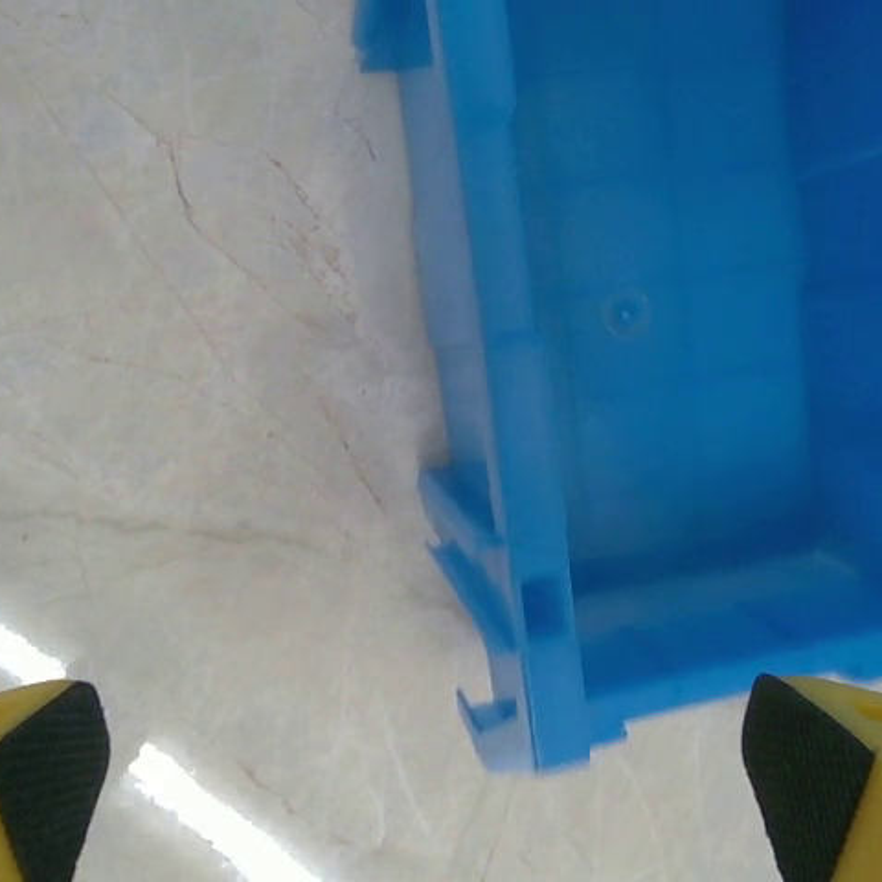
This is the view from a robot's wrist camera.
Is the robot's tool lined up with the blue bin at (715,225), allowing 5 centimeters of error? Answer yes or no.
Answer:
no
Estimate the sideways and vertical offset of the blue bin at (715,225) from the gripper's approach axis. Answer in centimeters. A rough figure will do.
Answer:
You'd move 10 centimeters to the right and 3 centimeters up.
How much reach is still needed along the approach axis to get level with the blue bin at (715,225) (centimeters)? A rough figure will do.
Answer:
18 centimeters along the approach axis.
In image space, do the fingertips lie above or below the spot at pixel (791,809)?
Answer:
In the camera image, the fingertips are above the spot at pixel (791,809).
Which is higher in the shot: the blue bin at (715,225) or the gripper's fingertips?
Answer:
The blue bin at (715,225) is higher in the shot.
